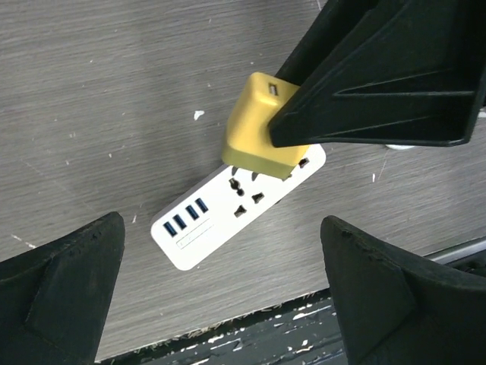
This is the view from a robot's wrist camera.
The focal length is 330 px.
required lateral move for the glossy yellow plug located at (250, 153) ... right
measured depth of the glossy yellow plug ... 16.7 centimeters
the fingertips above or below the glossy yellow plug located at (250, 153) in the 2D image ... below
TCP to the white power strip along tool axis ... 8.2 centimeters
